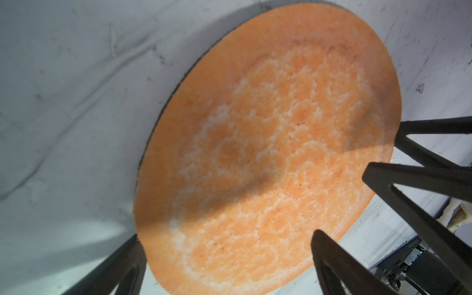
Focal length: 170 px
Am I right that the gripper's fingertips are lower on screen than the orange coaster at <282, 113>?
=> yes
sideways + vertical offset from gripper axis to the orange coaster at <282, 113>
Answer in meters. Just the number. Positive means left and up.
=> -0.028, 0.061
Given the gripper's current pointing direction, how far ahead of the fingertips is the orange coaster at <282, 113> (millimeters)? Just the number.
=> 29
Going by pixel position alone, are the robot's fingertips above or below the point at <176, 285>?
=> above
